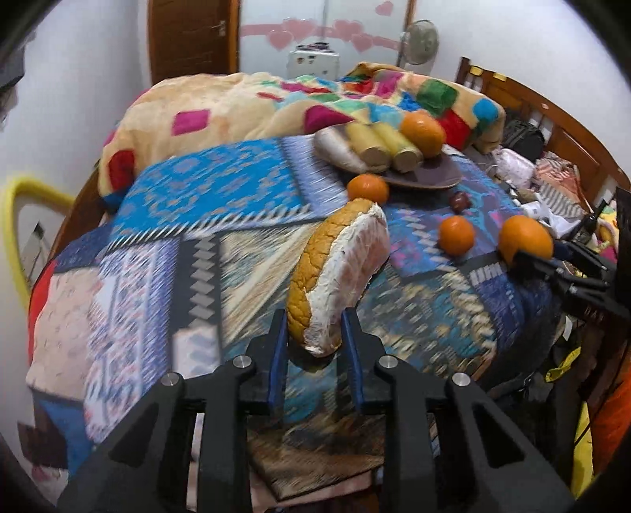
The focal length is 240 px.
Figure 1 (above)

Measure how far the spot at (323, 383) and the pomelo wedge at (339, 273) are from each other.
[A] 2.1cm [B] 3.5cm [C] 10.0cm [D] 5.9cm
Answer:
D
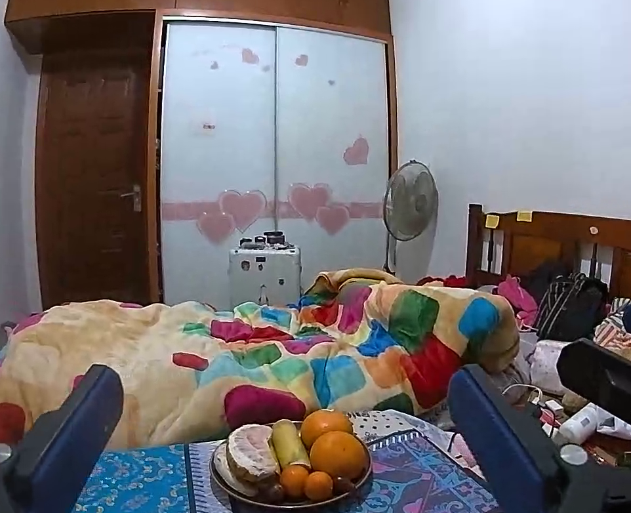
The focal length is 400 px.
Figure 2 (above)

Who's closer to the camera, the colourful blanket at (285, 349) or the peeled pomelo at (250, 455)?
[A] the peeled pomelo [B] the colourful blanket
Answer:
A
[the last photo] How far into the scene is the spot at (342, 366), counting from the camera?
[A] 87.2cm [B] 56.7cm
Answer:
A
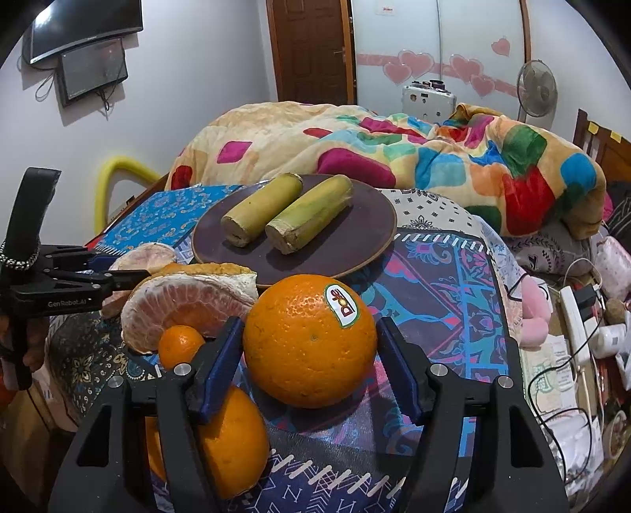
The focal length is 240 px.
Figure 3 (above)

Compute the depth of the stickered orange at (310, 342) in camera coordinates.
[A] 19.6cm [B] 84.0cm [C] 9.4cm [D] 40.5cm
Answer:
C
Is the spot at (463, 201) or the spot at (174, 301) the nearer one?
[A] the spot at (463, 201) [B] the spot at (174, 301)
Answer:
B
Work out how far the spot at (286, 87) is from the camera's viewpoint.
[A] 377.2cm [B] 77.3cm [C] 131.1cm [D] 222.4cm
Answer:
D
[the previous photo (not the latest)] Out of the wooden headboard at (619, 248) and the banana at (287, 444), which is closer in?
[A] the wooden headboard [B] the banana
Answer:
B
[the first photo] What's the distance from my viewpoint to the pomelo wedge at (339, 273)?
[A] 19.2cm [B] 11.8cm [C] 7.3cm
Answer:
B
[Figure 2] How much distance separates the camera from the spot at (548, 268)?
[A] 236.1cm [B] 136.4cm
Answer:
B
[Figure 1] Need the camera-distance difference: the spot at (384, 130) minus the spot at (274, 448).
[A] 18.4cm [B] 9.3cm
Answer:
A
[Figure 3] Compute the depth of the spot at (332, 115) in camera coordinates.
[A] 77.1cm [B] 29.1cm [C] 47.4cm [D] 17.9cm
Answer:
A
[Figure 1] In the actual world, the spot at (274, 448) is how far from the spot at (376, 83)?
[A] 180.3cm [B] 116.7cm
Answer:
B
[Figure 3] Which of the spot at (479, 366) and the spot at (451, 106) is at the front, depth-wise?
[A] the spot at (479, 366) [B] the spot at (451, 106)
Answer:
A
